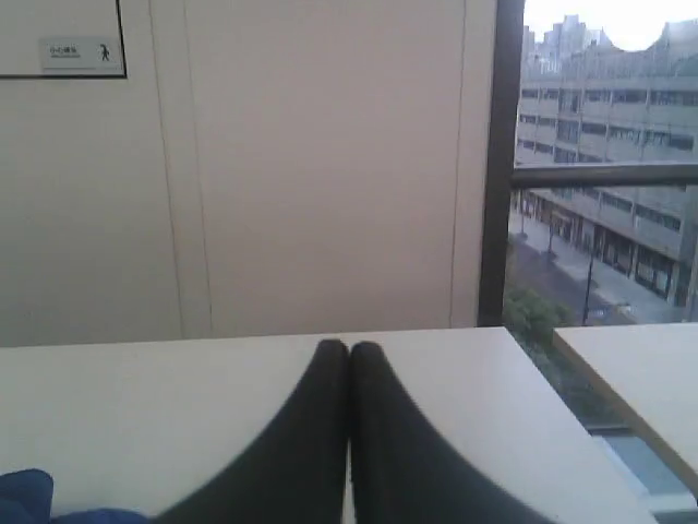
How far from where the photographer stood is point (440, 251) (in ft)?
3.09

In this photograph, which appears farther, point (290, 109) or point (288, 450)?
point (290, 109)

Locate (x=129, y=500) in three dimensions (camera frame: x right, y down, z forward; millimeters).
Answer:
(-185, 221, 459)

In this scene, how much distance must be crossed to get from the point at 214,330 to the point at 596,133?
793 millimetres

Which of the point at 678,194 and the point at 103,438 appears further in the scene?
the point at 678,194

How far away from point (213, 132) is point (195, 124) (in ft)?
0.09

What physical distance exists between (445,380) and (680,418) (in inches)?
9.71

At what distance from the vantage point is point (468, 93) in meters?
0.86

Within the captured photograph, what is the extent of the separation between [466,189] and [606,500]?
21.84 inches

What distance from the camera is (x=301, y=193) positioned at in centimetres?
87.7

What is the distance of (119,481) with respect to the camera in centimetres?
48.0

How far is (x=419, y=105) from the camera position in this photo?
2.810 feet

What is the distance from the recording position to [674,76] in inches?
39.41

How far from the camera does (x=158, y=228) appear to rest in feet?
2.86

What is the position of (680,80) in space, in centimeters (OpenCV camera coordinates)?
(61.4, -29.4, 100.3)

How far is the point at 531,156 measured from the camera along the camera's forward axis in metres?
1.02
